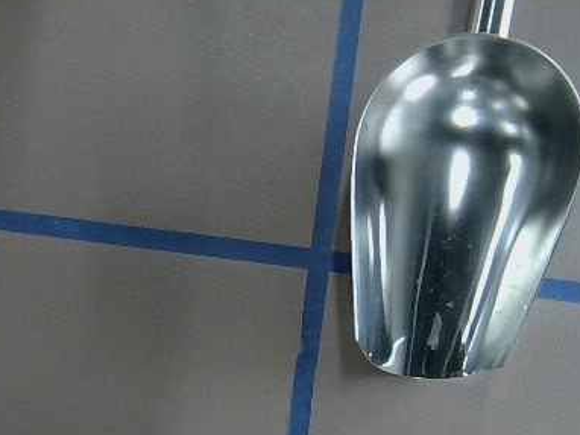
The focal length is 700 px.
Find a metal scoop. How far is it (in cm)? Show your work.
Location: (469, 149)
Edge pixels: (357, 138), (569, 200)
Size in the image = √((569 − 357)² + (200 − 138)²) = 221 px
True size ≈ 9.6 cm
Distance = focal length × true size / size in the image = 700 × 9.6 / 221 = 30.4 cm
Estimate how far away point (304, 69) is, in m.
0.337
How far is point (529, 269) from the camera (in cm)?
31.0
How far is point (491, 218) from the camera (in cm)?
30.7
